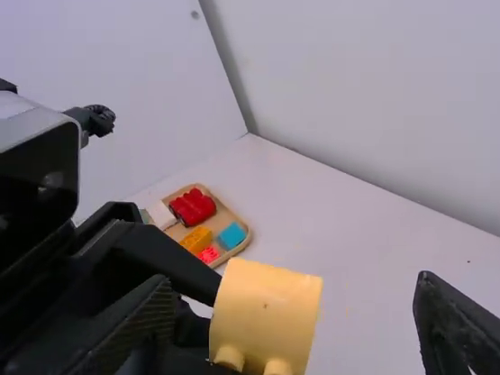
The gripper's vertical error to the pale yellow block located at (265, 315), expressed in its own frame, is 14 millimeters down.
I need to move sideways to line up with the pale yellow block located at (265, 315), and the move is 8 millimeters to the left.
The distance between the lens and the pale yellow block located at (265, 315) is 104 millimeters.
